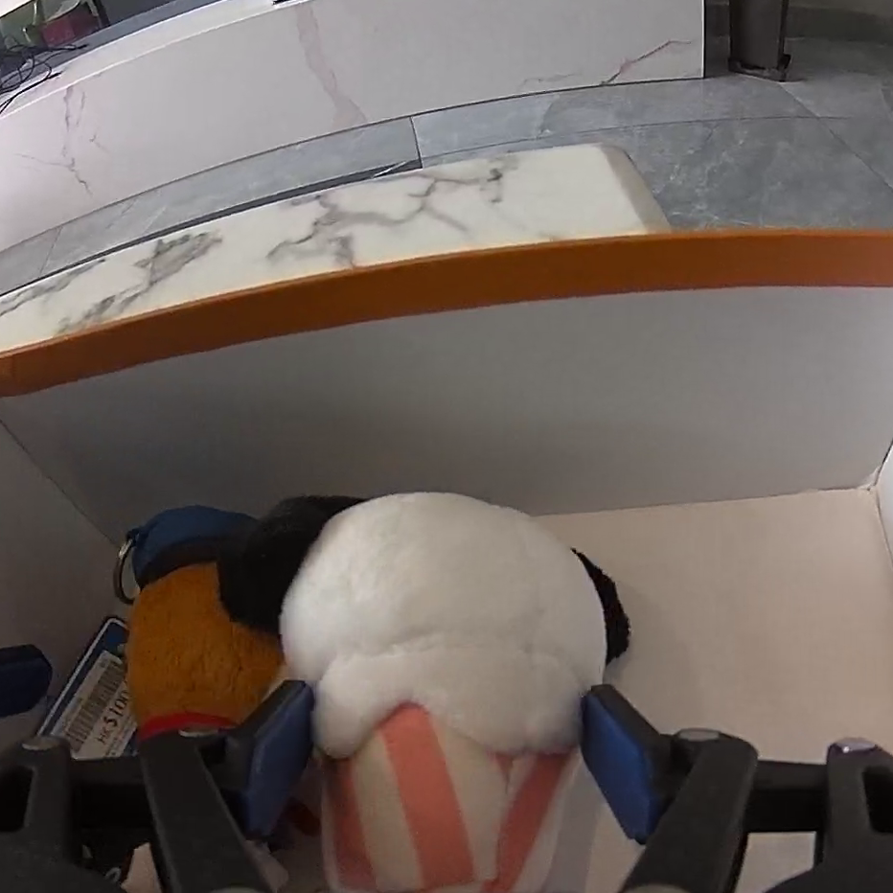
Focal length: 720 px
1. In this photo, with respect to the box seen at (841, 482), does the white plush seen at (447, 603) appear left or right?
left
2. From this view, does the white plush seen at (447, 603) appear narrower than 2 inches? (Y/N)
N
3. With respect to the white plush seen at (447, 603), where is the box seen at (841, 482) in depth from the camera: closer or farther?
farther
